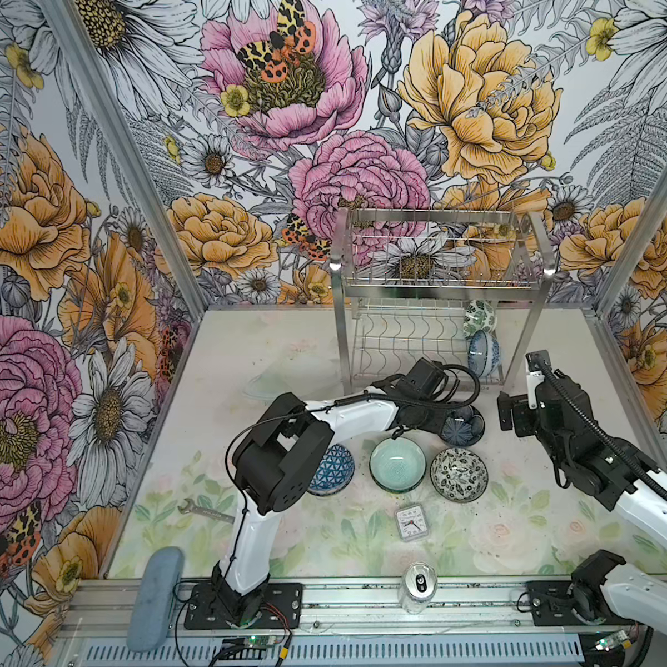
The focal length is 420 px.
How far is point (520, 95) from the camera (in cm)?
84.9
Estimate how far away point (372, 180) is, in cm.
97.0
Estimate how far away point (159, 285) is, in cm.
105.0
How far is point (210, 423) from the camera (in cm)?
97.4
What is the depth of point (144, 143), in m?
0.898
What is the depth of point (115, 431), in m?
0.878
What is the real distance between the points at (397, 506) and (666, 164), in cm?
96.2
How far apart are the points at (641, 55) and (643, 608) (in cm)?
94.5
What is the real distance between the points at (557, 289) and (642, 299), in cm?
22.0
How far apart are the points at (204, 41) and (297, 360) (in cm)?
68.9
